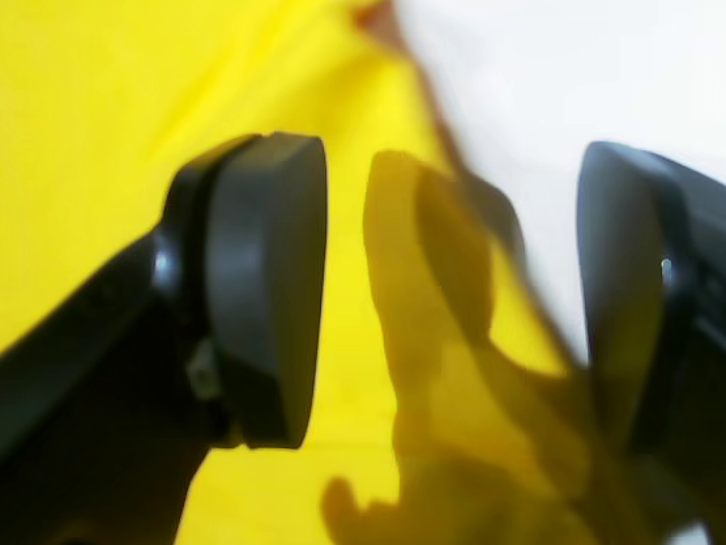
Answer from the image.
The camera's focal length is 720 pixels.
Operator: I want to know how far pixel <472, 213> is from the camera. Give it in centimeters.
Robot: 12.1 cm
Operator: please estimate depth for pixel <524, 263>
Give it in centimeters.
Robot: 11.8 cm
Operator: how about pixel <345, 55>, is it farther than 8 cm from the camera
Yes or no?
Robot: yes
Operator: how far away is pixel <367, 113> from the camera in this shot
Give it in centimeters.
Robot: 12.9 cm
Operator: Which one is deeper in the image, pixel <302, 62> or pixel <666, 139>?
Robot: pixel <302, 62>
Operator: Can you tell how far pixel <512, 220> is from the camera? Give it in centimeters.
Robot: 11.7 cm
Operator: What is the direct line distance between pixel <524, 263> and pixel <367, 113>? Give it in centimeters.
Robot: 3.9 cm
